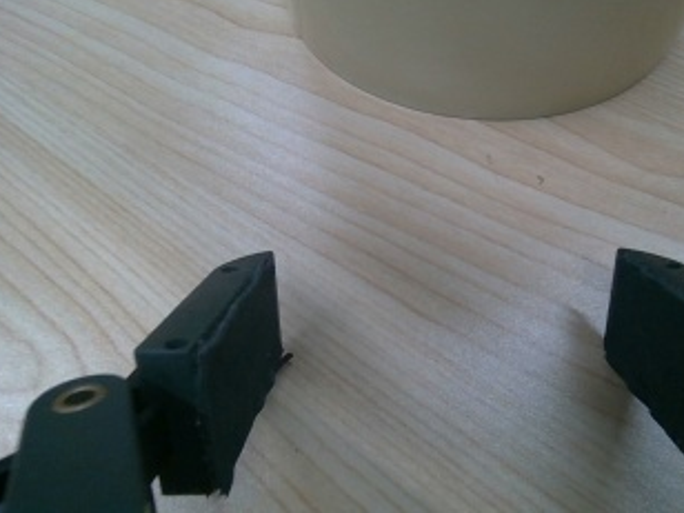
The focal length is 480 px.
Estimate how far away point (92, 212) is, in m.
0.123
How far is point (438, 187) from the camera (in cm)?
12.7
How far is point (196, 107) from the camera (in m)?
0.141
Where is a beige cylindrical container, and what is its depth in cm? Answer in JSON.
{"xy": [485, 49], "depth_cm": 11.8}
